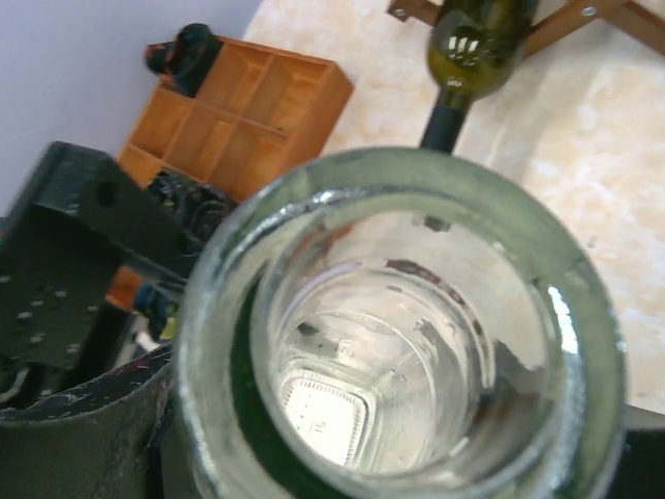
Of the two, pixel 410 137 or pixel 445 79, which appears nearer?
pixel 445 79

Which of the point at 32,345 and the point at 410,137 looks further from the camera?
the point at 410,137

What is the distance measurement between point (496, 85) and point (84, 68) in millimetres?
469

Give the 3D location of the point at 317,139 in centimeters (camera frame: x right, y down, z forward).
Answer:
(-1.6, -11.8, 48.7)

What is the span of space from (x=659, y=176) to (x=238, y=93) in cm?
46.4

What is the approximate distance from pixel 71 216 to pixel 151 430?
3.01 inches

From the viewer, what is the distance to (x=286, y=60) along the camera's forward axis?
0.510m

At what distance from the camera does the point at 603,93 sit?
374mm

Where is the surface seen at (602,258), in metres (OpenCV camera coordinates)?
(0.211, 0.007, 0.342)

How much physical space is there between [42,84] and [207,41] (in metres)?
0.190

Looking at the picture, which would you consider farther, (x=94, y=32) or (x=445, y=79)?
(x=94, y=32)

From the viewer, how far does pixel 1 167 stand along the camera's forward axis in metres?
0.515

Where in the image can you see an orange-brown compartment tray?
[240,104]

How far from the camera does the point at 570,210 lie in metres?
0.362

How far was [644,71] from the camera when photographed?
363 mm

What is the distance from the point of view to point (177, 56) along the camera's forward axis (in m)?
0.561

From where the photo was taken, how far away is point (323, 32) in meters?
0.548

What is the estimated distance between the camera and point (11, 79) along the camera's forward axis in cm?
48.9
